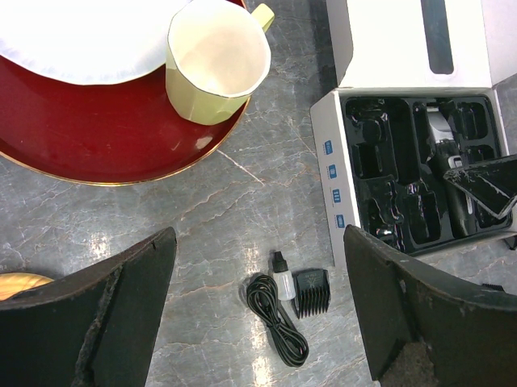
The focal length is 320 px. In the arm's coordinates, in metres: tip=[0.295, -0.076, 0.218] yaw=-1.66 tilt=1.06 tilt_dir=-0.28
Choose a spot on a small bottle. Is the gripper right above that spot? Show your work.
Small bottle: pixel (282, 278)
Where the gripper would land: (200, 238)
Offset right in the picture ~ 0.089 m
Offset up in the picture ~ -0.045 m
Picture right, in the arm's axes = (cos(yaw), sin(yaw)) = (cos(-1.66), sin(-1.66)) = (-0.089, -0.996)
Picture up, in the arm's axes = (-sin(yaw), cos(yaw)) = (0.996, -0.089)
Move = offset right * picture right + offset up * picture up = 0.089 * (-0.089, -0.996) + (-0.045) * (0.996, -0.089) = (-0.053, -0.085) m
New position = tip + move = (0.295, -0.076) + (-0.053, -0.085) = (0.242, -0.161) m
Length of the move = sqrt((-0.053)**2 + (-0.085)**2) = 0.100 m
Lined up (within 0.02 m)? 0.100 >= 0.02, so no
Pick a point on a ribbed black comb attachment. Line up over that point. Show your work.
Ribbed black comb attachment: pixel (311, 293)
Where the gripper would land: (200, 238)
Offset right in the picture ~ 0.128 m
Offset up in the picture ~ -0.064 m
Picture right, in the arm's axes = (cos(yaw), sin(yaw)) = (cos(-1.66), sin(-1.66)) = (-0.089, -0.996)
Picture up, in the arm's axes = (-sin(yaw), cos(yaw)) = (0.996, -0.089)
Move = offset right * picture right + offset up * picture up = 0.128 * (-0.089, -0.996) + (-0.064) * (0.996, -0.089) = (-0.075, -0.122) m
New position = tip + move = (0.295, -0.076) + (-0.075, -0.122) = (0.220, -0.198) m
Length of the move = sqrt((-0.075)**2 + (-0.122)**2) = 0.143 m
Lined up already (within 0.02 m)? 0.143 >= 0.02, so no
